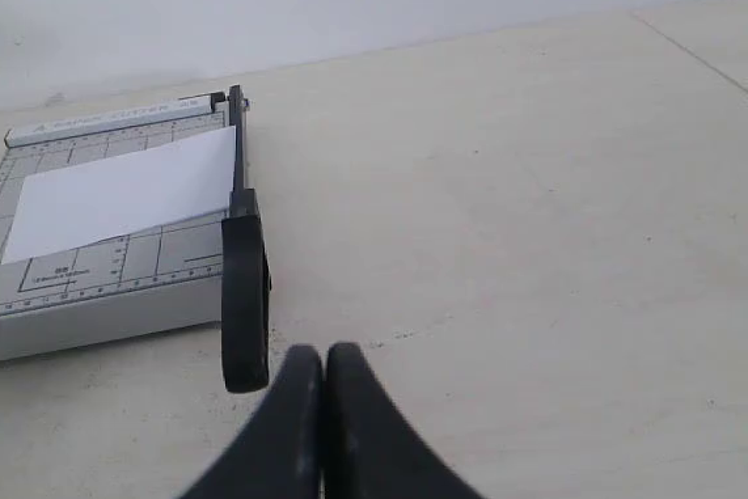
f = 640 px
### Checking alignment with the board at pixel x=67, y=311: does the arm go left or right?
The board? left.

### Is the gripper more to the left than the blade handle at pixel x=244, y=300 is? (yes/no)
no

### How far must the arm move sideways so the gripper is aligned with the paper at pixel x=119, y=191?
Something like 0.136 m left.

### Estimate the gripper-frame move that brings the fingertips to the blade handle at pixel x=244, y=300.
You'd move 0.034 m left, 0.061 m down and 0.151 m forward.

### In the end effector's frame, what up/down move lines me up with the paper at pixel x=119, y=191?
The up/down offset of the paper at pixel x=119, y=191 from the tool axis, in the tool frame, is 0.065 m down.

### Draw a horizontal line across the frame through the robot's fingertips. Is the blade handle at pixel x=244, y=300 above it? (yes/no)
Yes.

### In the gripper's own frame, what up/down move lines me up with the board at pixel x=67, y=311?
In gripper coordinates, the vertical correction needed to align with the board at pixel x=67, y=311 is 0.098 m down.

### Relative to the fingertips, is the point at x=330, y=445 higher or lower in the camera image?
In the camera image, the point at x=330, y=445 appears lower than the fingertips.

